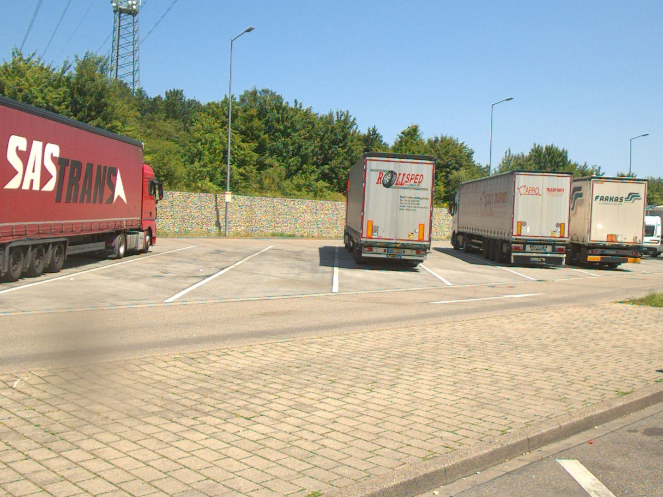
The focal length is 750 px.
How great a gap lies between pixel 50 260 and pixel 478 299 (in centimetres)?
1111

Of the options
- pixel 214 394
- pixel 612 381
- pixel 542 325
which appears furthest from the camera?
pixel 542 325

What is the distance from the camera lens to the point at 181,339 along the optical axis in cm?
994

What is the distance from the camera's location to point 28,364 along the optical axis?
26.4 feet

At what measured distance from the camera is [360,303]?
1559 cm

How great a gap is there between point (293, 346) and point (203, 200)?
39976 mm

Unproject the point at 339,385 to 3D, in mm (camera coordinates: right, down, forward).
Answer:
(69, 1184, 6814)

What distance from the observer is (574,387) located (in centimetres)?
707

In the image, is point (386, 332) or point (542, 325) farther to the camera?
point (542, 325)

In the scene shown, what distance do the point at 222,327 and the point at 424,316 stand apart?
3772 mm

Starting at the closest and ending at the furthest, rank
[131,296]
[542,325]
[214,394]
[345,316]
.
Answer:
[214,394]
[542,325]
[345,316]
[131,296]

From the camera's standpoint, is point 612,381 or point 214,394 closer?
point 214,394

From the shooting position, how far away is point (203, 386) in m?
6.61

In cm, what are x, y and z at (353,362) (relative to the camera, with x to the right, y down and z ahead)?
(23, 115, 792)

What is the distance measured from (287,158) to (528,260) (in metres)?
27.9

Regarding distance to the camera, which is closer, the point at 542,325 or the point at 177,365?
the point at 177,365

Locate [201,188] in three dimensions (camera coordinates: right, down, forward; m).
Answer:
(-8.76, -3.84, 50.44)

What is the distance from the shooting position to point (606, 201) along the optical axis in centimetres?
3275

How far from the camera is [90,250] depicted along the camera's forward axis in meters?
23.0

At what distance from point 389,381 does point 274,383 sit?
109 cm

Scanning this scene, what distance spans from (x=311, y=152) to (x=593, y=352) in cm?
5010

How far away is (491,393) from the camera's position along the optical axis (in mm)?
6538

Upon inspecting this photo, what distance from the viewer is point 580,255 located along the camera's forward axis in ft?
112
